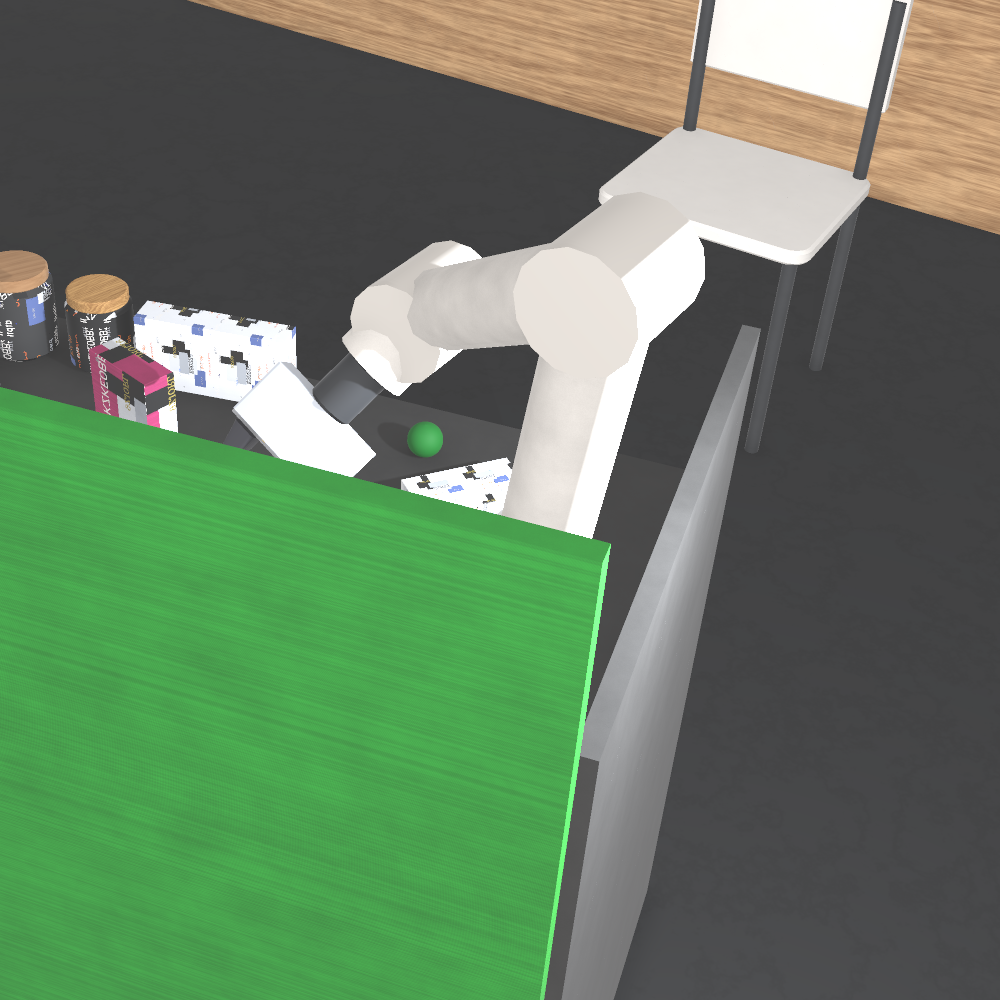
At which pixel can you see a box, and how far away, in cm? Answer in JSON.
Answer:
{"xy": [212, 348], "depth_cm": 171.2}

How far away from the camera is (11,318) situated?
5.716 feet

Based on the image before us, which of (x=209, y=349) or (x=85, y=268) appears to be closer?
(x=209, y=349)

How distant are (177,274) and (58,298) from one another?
278 mm

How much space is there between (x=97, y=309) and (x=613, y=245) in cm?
93.8

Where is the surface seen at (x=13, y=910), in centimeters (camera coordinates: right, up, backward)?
(-43.5, -36.7, -133.9)

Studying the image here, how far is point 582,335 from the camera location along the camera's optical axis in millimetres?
972

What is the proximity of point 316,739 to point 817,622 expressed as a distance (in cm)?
172.0

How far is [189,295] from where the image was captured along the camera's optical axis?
339.2 cm

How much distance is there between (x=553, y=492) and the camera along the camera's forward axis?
1.078 meters

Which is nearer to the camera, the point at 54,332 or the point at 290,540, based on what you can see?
the point at 290,540

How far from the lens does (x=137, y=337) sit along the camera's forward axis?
172.6cm

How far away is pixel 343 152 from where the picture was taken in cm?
404.6

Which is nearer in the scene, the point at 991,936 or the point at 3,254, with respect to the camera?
the point at 3,254

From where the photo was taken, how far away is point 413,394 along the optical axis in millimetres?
3135

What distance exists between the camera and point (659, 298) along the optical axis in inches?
37.99

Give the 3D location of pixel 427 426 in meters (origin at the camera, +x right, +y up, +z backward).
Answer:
(-0.081, 0.082, -1.666)

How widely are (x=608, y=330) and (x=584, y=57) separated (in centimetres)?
350.6

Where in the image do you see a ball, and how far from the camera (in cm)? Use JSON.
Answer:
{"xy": [425, 439], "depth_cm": 166.0}
